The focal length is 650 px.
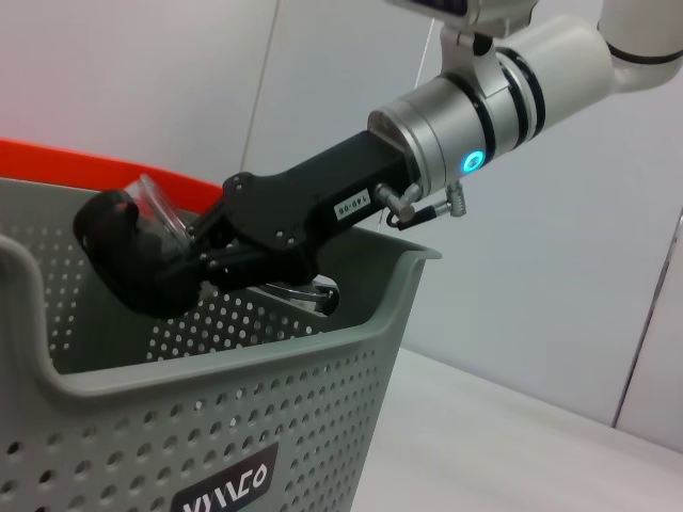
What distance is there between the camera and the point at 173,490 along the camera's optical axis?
0.679ft

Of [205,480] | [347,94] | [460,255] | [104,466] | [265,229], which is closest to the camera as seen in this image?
[104,466]

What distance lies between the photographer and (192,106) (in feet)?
1.866

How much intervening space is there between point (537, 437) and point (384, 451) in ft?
0.724

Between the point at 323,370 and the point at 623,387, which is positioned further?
the point at 623,387

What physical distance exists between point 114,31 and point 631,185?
1.991ft

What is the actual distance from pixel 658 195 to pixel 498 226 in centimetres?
19.1

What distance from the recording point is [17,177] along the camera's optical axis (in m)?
0.404

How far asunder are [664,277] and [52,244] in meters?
0.671

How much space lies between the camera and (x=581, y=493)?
1.905 ft

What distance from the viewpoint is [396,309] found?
1.044 feet

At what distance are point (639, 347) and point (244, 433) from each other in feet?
2.267

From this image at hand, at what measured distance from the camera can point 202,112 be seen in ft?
1.899

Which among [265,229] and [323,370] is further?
[265,229]

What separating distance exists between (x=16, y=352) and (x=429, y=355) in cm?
81.2

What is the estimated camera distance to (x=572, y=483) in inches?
23.54

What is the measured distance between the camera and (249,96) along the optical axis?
0.622 meters

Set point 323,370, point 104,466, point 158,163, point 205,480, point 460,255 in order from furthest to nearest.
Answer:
1. point 460,255
2. point 158,163
3. point 323,370
4. point 205,480
5. point 104,466

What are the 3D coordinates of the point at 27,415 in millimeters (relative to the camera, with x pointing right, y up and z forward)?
(-72, -37, 154)

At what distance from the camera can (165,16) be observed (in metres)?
0.523

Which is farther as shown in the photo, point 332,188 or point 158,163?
point 158,163

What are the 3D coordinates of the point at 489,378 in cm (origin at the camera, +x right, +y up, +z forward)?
(20.9, -16.1, 88.3)

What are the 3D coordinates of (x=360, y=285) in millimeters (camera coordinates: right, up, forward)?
(16, -16, 408)
